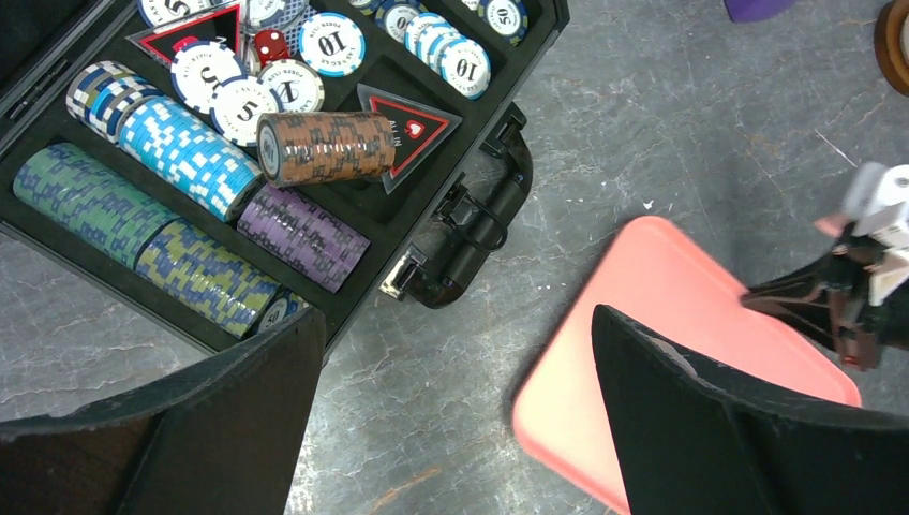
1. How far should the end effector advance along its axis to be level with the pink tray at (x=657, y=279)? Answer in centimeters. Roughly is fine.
16 cm.
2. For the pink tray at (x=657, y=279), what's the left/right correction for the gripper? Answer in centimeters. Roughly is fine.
Right 17 cm.
